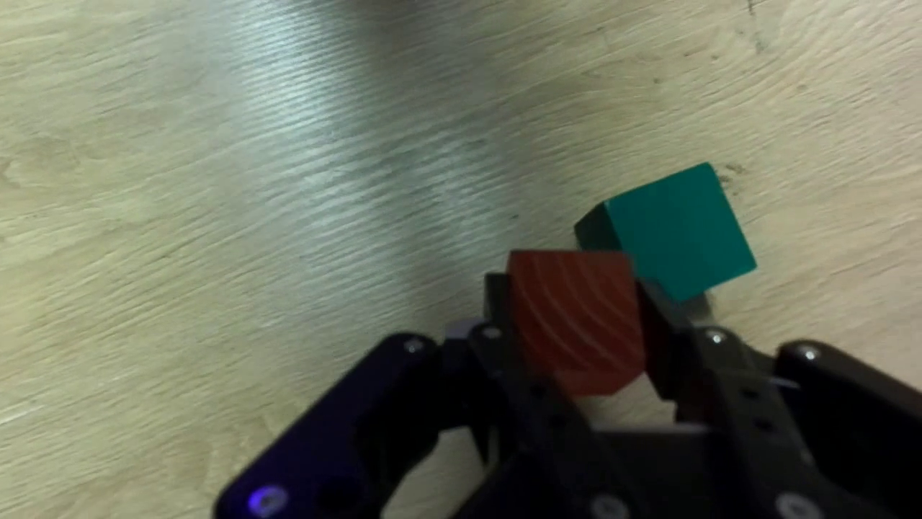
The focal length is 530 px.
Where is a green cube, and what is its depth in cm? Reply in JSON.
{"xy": [667, 222], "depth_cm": 22.5}
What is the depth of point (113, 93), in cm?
27.0
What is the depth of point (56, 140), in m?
0.265
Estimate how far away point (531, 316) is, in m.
0.167
